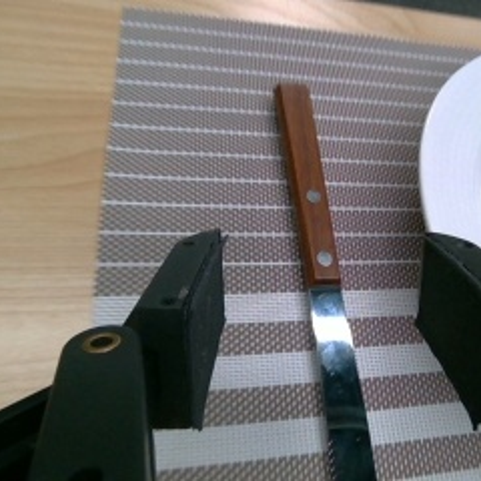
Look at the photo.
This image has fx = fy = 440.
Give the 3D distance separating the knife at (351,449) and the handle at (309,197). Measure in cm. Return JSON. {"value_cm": 10}
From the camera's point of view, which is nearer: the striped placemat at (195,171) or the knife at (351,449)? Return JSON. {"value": "knife"}
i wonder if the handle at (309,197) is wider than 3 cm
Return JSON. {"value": false}
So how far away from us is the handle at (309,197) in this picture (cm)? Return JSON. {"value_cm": 18}
